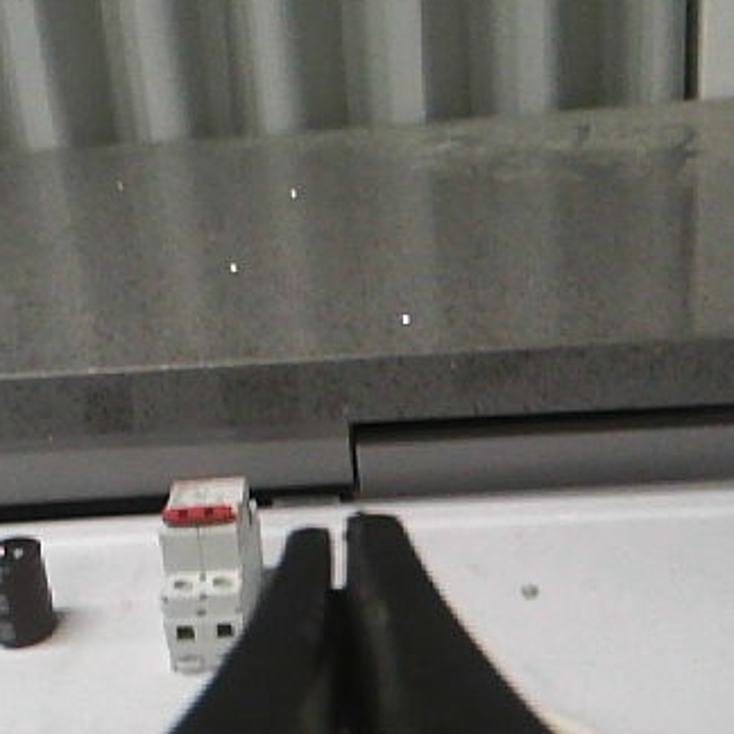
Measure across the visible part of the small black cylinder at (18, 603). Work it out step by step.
Actual span ≈ 5.1 cm
Edge pixels: (4, 541), (28, 644)
Apparent span = √((28 - 4)² + (644 - 541)²) = 106 px
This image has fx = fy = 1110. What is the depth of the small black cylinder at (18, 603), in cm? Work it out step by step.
Distance from the camera = focal length × actual span / apparent span = 1110 × 5.1 / 106 = 53.4 cm
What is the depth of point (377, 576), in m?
0.099
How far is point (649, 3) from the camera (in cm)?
112.7
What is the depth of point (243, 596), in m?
0.498
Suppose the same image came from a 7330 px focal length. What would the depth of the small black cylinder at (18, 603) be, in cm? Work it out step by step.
Distance from the camera = focal length × actual span / apparent span = 7330 × 5.1 / 106 = 352.7 cm
